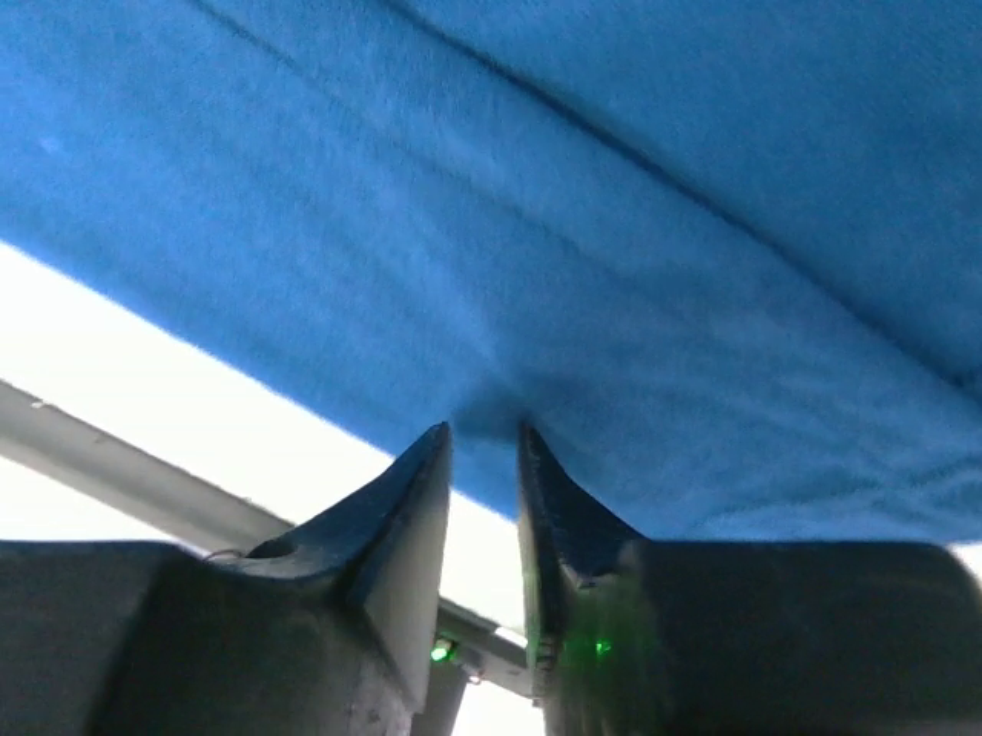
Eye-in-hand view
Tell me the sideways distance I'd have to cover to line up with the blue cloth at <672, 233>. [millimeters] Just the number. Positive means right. +34
